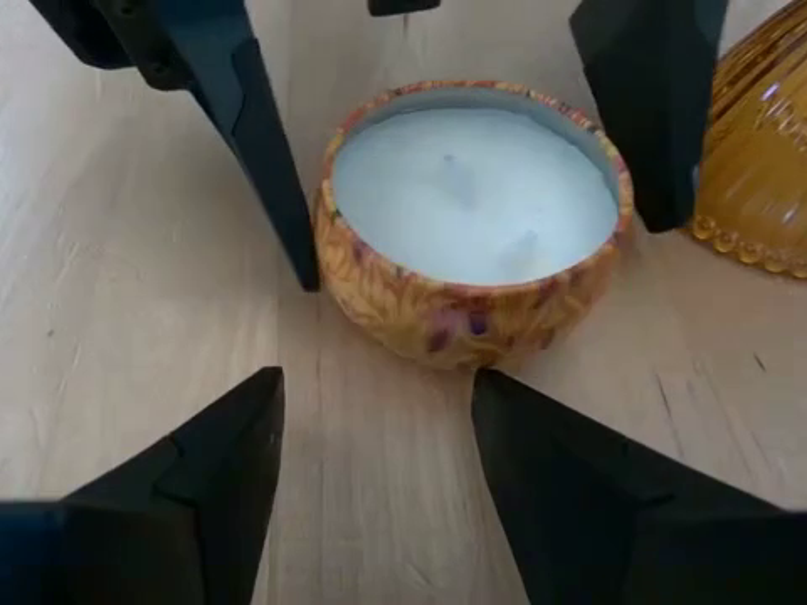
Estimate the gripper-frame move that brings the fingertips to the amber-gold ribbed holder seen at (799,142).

Move the gripper 3.8 in to the right, 1.8 in up and 1.3 in forward.

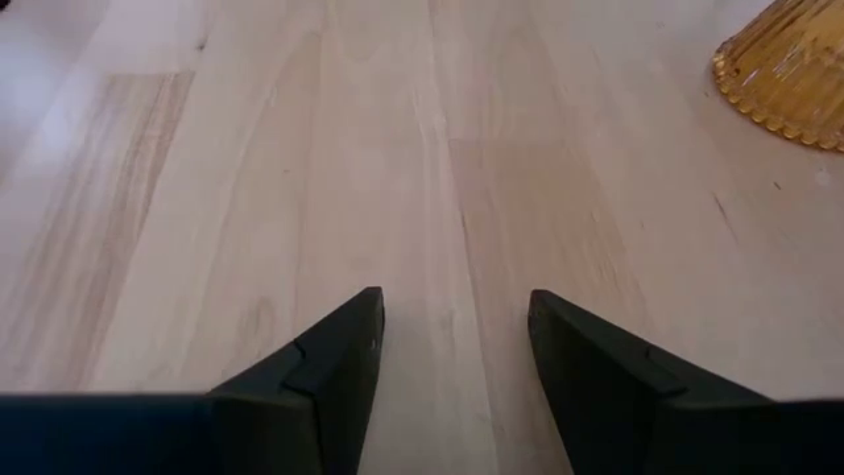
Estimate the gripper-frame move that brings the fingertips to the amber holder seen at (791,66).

Move the gripper 4.7 in to the right, 2.3 in up and 2.6 in forward.

